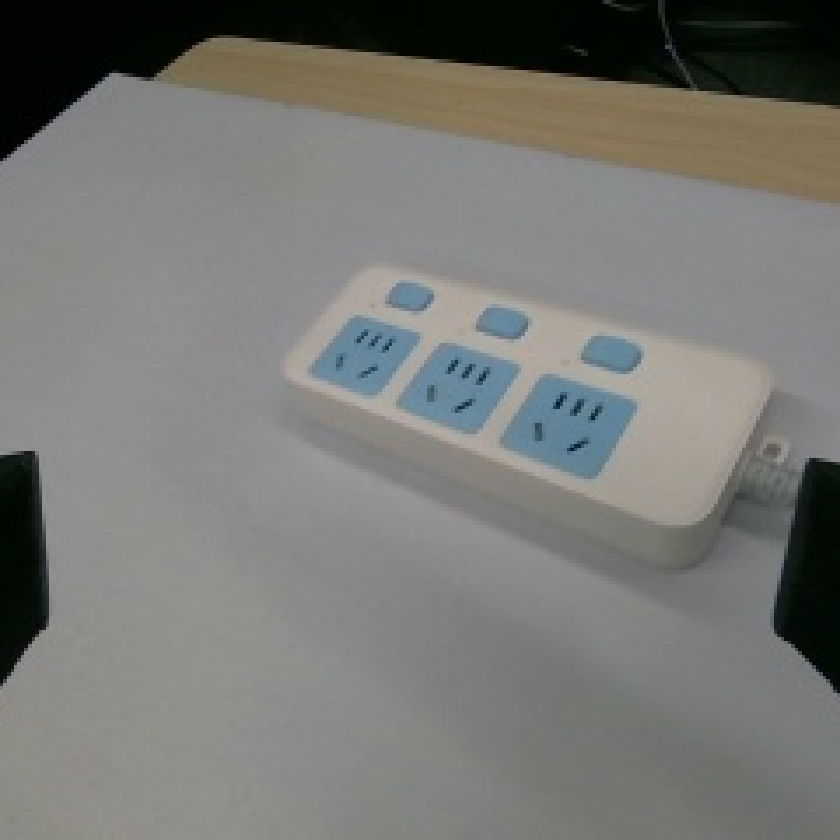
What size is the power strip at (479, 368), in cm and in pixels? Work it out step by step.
True size ~ 16.4 cm
Edge pixels: (329, 306), (739, 477)
Size in pixels = sqrt((739 - 329)**2 + (477 - 306)**2) = 444 px
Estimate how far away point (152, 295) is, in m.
0.41
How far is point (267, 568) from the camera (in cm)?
28.1
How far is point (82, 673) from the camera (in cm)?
27.9
